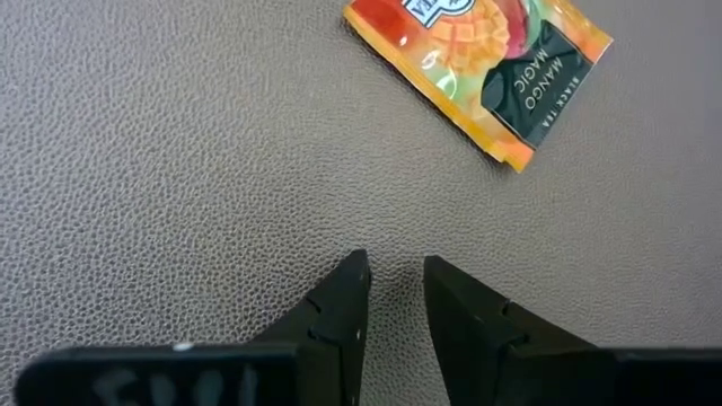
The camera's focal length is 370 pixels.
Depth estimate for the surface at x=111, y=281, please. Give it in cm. Depth: 9.0 centimeters.
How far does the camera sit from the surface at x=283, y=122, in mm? 102 millimeters.
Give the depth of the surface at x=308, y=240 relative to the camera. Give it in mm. That's 102 millimeters.
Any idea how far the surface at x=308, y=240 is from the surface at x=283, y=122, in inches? About 1.3 inches.
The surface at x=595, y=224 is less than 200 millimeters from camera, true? yes
